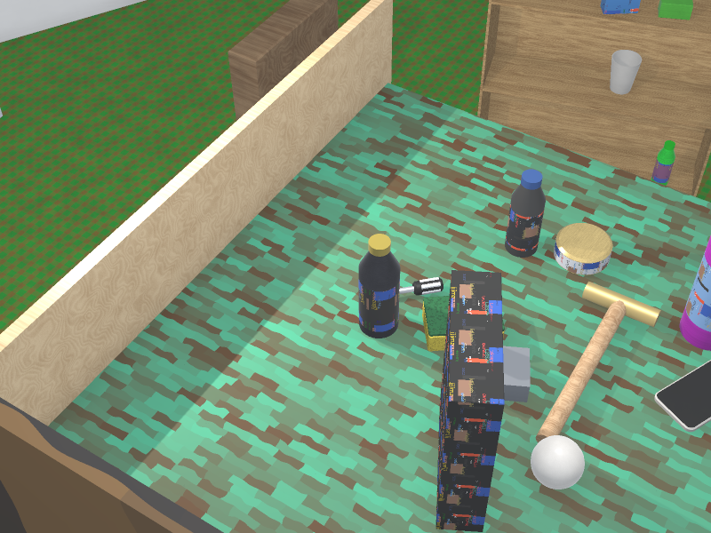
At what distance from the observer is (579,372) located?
4.500 feet

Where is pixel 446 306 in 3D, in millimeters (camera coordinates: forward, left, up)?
(1436, -130, -56)

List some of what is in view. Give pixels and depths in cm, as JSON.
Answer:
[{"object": "can", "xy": [583, 249], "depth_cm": 151.6}, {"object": "ball", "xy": [557, 462], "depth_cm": 123.5}]

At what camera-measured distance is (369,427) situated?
1.345 metres

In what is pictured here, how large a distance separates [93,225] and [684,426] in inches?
78.94

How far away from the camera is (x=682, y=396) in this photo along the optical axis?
1.364m

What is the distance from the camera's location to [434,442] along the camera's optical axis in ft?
4.356

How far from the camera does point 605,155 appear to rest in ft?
10.128

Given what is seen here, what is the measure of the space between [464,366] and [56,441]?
1.471 feet

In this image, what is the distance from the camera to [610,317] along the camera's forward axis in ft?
4.716

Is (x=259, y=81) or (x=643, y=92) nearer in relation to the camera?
(x=259, y=81)

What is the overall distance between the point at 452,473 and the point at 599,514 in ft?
0.764

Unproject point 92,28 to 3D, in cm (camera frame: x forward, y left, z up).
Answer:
(358.6, 93.4, 84.6)

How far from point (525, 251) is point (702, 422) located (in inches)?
14.50

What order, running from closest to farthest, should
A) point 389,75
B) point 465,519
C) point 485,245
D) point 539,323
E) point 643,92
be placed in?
point 465,519 < point 539,323 < point 485,245 < point 389,75 < point 643,92

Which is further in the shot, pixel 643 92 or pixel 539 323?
pixel 643 92

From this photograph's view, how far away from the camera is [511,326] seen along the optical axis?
146.1cm

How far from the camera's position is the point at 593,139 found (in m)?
3.102
